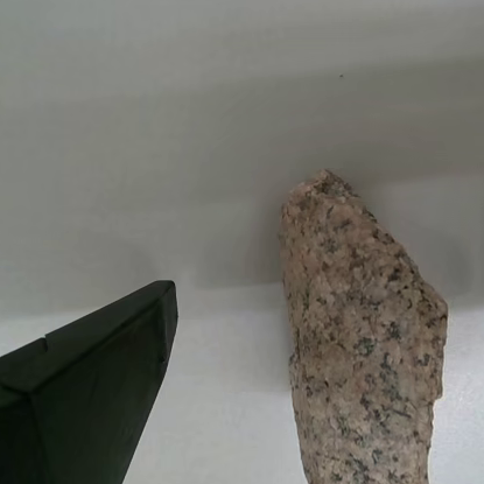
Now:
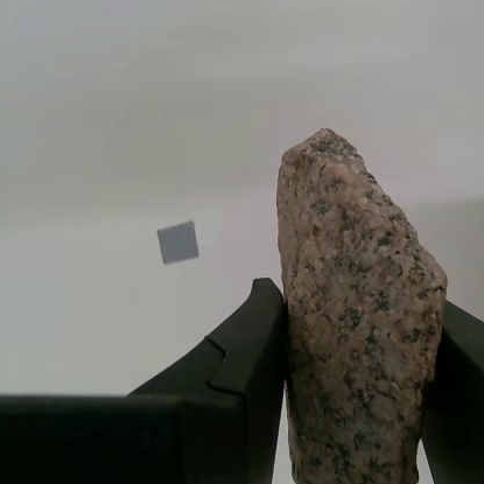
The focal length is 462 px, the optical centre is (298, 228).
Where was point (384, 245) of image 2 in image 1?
moved
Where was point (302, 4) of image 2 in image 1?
out of view
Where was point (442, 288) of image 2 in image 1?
on the gripper
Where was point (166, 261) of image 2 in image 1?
out of view
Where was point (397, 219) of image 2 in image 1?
moved
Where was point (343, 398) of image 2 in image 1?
moved
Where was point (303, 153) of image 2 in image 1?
moved
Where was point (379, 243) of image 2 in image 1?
moved
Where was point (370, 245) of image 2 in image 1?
moved
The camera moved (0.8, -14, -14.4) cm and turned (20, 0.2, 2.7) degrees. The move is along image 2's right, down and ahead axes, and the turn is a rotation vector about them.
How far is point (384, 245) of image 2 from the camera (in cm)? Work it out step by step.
In image 1: it moved, so can't triangulate
Depth: about 7.6 cm
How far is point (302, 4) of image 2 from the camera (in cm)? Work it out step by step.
In image 1: out of view, so can't triangulate
Depth: about 33.4 cm
